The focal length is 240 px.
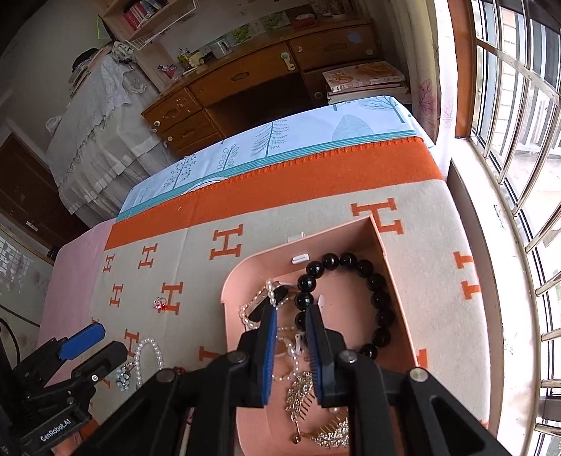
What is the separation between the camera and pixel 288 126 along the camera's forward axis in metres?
0.374

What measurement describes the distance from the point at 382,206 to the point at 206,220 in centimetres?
23.2

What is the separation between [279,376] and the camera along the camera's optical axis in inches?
6.63

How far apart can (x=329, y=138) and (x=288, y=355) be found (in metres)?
0.281

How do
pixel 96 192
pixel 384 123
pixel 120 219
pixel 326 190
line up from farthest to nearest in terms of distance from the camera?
pixel 96 192 → pixel 120 219 → pixel 384 123 → pixel 326 190

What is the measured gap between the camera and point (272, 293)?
7.41 inches

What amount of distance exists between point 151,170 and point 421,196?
1.416m

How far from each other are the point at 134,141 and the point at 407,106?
1342 mm

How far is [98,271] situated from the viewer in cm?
42.4

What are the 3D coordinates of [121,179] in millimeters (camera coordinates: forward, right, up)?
(1286, -1070, 355)

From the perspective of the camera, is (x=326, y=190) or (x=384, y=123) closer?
(x=326, y=190)

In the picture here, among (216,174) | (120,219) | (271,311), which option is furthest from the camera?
(120,219)

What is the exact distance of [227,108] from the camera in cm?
112.0

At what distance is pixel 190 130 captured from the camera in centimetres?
111.4

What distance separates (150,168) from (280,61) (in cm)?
94.2

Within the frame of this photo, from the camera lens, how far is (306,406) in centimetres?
14.3

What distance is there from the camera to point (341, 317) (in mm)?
179

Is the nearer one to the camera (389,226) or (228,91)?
(389,226)

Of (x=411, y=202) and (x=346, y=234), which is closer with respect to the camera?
(x=346, y=234)

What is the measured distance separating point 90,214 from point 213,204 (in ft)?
7.106

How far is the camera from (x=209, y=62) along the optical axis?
96.2 centimetres

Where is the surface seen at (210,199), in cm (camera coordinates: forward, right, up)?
(34.5, -10.7, 4.4)

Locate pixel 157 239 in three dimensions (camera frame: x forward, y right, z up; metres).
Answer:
(0.359, -0.210, -0.015)
